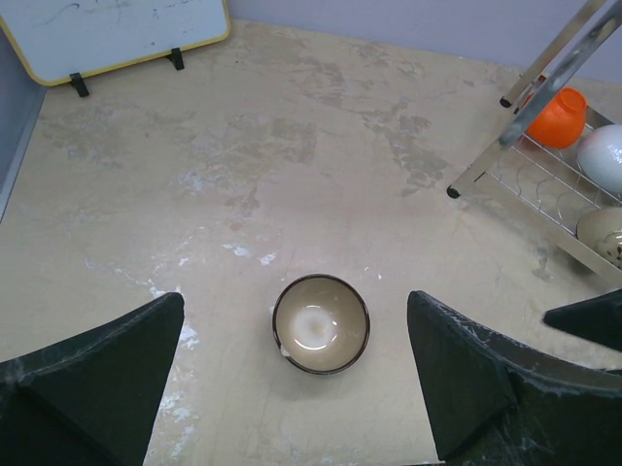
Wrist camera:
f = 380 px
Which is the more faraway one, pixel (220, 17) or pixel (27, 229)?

pixel (220, 17)

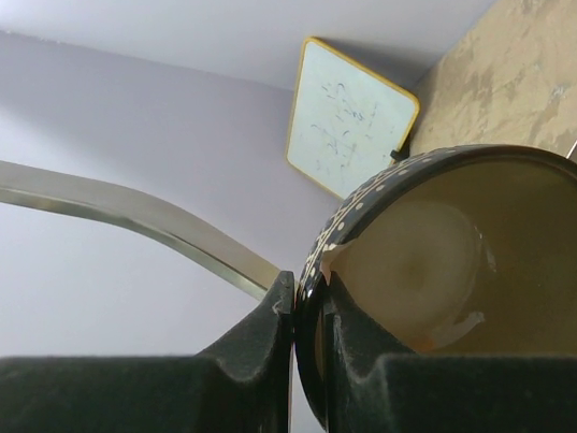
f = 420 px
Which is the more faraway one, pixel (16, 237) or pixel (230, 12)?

pixel (16, 237)

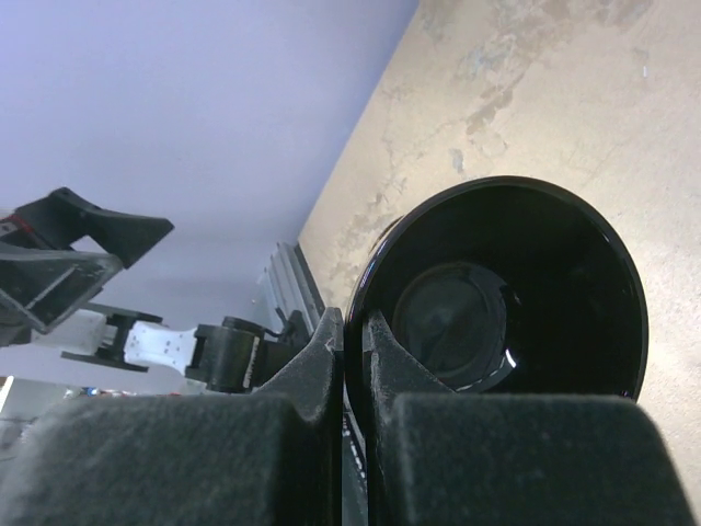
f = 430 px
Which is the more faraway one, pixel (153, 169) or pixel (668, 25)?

pixel (153, 169)

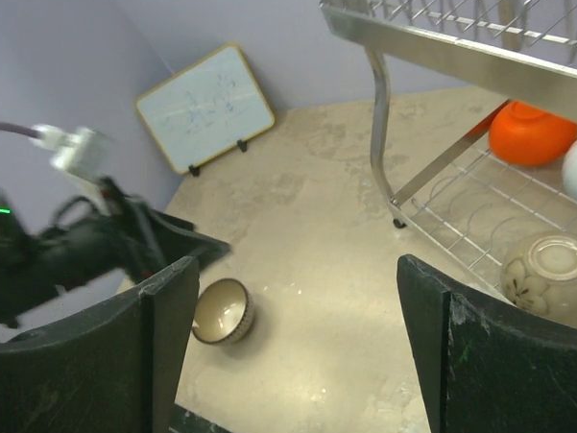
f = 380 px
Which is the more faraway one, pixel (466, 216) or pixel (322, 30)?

pixel (322, 30)

